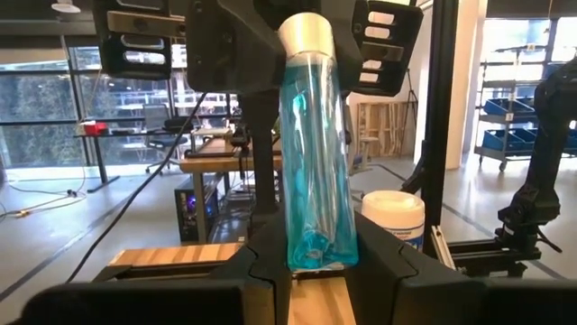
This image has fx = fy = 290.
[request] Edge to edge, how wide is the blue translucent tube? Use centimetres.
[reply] 1.8 centimeters
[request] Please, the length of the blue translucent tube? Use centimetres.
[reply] 6.6 centimeters
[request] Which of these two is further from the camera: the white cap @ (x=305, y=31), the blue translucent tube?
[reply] the white cap
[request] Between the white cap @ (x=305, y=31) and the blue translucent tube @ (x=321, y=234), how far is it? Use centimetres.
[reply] 6.7 centimeters
